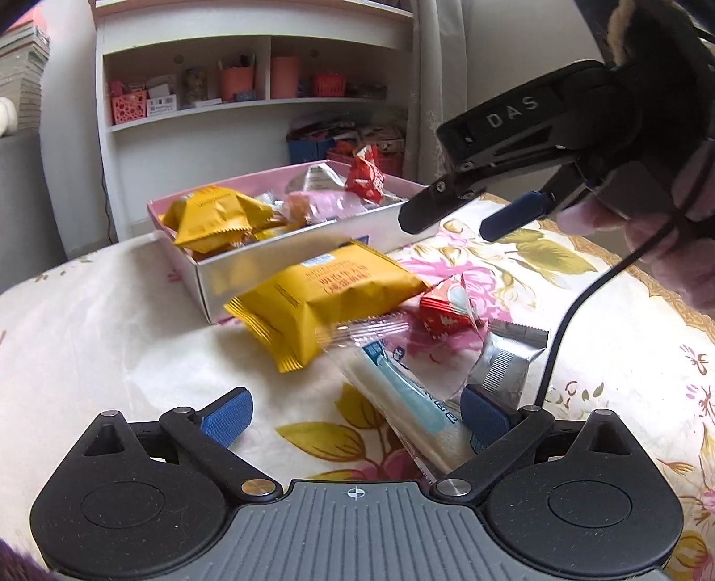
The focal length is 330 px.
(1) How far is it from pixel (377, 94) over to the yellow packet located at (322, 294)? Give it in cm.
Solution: about 116.3 centimeters
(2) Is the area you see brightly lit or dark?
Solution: brightly lit
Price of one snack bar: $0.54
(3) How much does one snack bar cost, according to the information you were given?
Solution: $0.54
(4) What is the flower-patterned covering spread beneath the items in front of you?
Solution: a tablecloth
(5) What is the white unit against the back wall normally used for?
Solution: storing things
